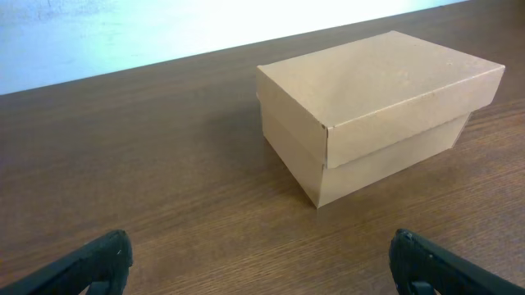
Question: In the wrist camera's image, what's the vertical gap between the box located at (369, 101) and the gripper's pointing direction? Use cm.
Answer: 1.0cm up

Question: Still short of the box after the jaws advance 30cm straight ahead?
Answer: No

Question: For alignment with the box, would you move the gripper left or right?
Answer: Right

